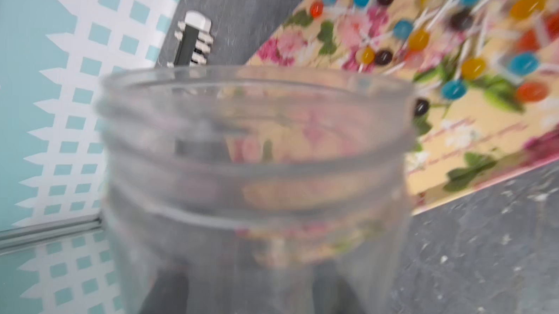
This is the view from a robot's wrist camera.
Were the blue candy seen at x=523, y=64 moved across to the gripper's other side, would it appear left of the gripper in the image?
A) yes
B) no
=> A)
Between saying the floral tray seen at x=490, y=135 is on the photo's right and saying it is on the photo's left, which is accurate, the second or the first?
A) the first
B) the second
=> A)
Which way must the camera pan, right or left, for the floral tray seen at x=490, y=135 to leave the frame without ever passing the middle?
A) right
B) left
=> B)
